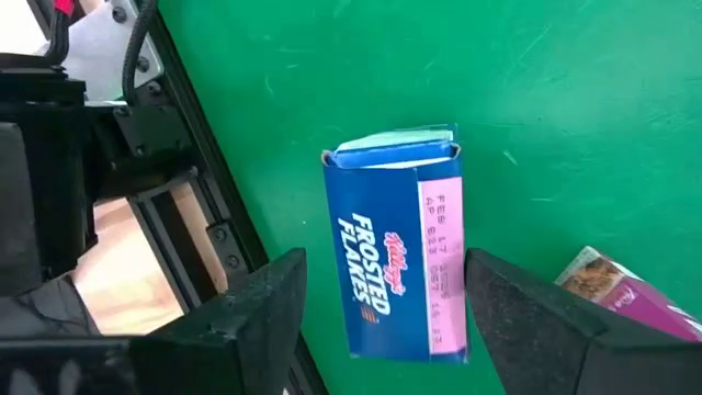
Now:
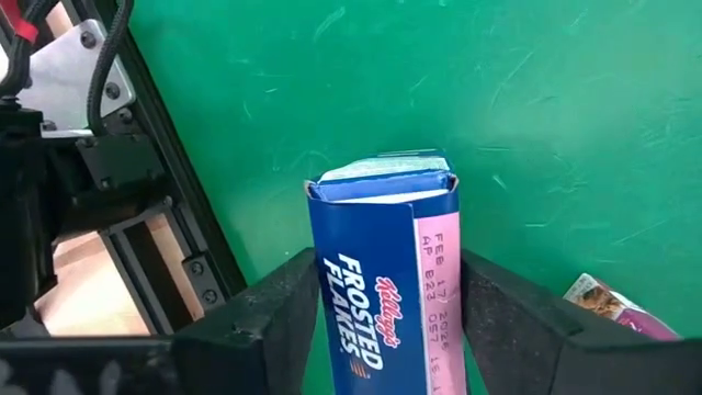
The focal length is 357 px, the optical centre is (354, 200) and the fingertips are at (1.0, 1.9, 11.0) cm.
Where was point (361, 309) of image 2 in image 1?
[371, 262]
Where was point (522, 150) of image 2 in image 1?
[532, 127]
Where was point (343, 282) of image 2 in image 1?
[356, 238]
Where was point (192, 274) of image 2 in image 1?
[215, 240]
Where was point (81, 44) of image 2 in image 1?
[113, 19]
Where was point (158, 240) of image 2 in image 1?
[182, 209]
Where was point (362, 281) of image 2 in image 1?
[373, 236]
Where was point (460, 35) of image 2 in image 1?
[474, 16]
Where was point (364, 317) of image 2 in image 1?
[374, 268]
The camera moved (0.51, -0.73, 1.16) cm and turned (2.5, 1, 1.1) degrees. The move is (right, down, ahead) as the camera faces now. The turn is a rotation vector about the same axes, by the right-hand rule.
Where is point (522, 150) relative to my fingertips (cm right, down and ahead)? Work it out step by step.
In image 1: (532, 127)
Lens distortion: small
Corrected for the turn = (532, 127) rotated by (-2.5, -1, -1.1) degrees = (522, 140)
Disparity in y = 140 - 150 = -10 px
Pixels from centre = 140 - 200 = -60 px
Depth = (focal length * move down - pixels from centre * move ahead) / disparity = (357 * (-0.73) - (-60) * 1.16) / (-10) = (-260.61 - (-69.6)) / (-10) = -191.01 / (-10) = 19.1 cm
Right of the camera = (x - centre x) * depth / focal length = (522 - 354) * 19.1 / 357 = 9.0 cm
Down from the camera = (y - centre y) * depth / focal length = (150 - 200) * 19.1 / 357 = -2.7 cm
Offset = (right, down, depth) - fingertips = (9.0, -2.7, 19.1) - (1.0, 1.9, 11.0) = (8.0, -4.6, 8.1) cm
Is that point where the fingertips would close? no
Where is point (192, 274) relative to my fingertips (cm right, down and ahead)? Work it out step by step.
In image 1: (215, 240)
Lens distortion: small
Corrected for the turn = (215, 240) rotated by (-2.5, -1, -1.1) degrees = (208, 259)
Disparity in x = 208 - 192 = 16 px
Pixels from centre = 208 - 354 = -146 px
Depth = (focal length * move right - pixels from centre * move ahead) / disparity = (357 * 0.51 - (-146) * 1.16) / 16 = (182.07 - (-169.36)) / 16 = 351.43 / 16 = 22.0 cm
Right of the camera = (x - centre x) * depth / focal length = (192 - 354) * 22.0 / 357 = -10.0 cm
Down from the camera = (y - centre y) * depth / focal length = (274 - 200) * 22.0 / 357 = 4.6 cm
Offset = (right, down, depth) - fingertips = (-10.0, 4.6, 22.0) - (1.0, 1.9, 11.0) = (-11.0, 2.7, 11.0) cm
Is that point where the fingertips would close? no
